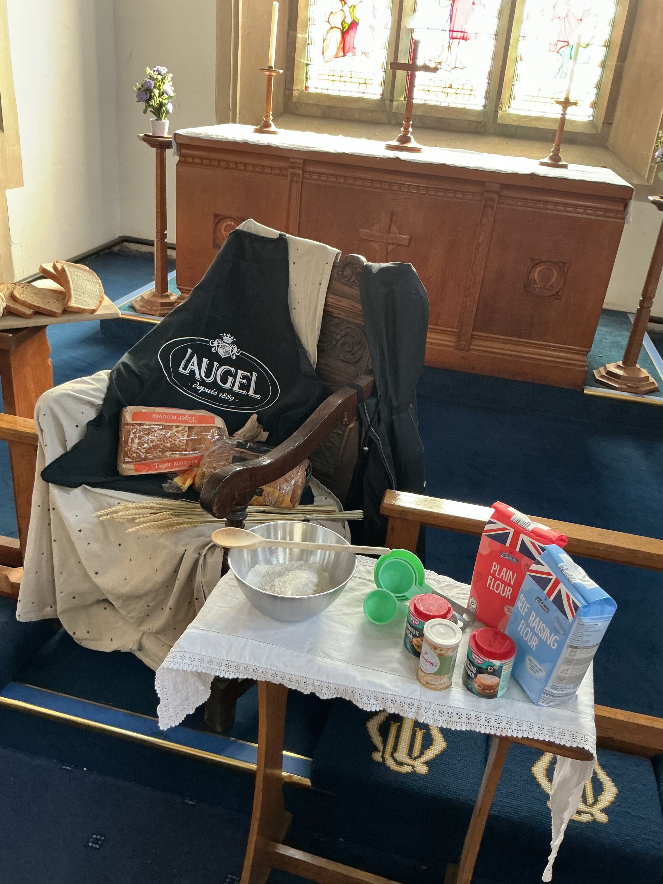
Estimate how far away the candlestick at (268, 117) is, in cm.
395.6
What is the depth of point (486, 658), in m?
1.13
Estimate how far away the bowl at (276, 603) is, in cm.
130.0
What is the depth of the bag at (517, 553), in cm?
127.6
